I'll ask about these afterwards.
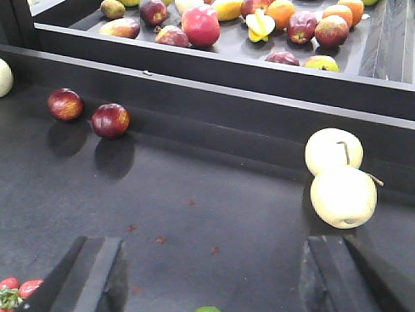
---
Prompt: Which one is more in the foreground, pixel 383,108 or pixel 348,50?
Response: pixel 383,108

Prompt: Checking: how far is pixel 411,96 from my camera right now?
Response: about 72.1 centimeters

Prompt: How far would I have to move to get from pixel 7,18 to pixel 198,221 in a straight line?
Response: about 62.2 centimeters

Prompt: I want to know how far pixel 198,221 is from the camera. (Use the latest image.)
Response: about 58.5 centimeters

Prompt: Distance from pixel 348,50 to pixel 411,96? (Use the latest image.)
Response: about 32.8 centimeters

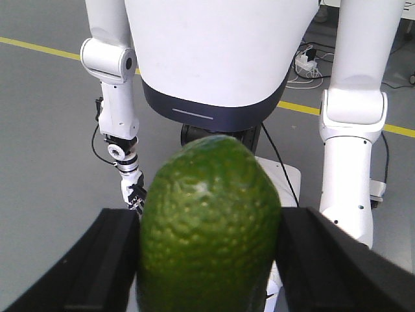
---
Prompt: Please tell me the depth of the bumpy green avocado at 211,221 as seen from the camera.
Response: about 10.0 centimeters

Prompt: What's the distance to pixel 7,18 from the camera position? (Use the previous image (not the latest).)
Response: about 87.6 centimeters

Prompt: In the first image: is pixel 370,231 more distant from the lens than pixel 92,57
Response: no

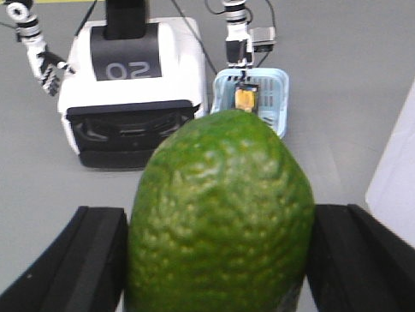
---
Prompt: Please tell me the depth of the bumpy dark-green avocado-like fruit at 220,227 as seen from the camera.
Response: about 10.1 centimeters

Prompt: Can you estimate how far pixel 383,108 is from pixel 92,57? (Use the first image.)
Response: about 61.8 centimeters

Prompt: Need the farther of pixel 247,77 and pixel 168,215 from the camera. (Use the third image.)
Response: pixel 247,77

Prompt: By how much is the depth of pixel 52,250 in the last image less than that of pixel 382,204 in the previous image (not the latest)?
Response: 125.3 centimeters

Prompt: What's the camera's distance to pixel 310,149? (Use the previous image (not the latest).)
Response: about 158.1 centimeters

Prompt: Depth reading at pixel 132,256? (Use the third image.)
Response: about 11.4 centimeters

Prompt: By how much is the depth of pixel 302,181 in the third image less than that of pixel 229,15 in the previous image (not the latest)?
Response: 29.5 centimeters

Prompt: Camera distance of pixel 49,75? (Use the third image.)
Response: about 134.7 centimeters

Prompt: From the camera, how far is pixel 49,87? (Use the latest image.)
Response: about 135.2 centimeters

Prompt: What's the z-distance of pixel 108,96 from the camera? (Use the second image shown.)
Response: about 73.2 centimeters

